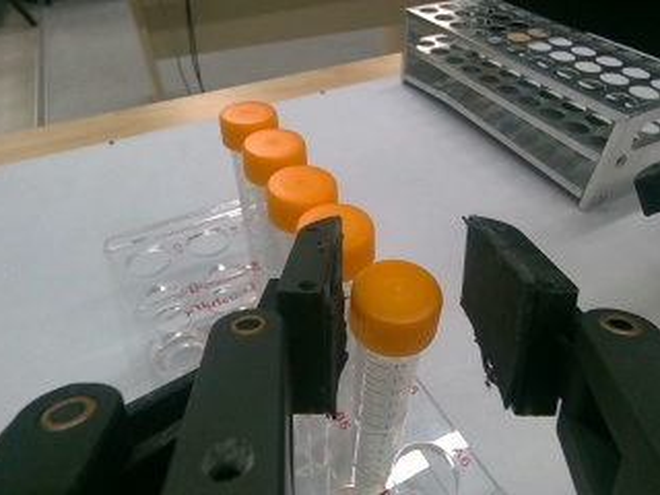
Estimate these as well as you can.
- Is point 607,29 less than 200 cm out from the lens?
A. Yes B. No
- A.
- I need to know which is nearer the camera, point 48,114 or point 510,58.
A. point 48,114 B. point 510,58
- B.
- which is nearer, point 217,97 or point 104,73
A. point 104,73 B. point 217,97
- B.
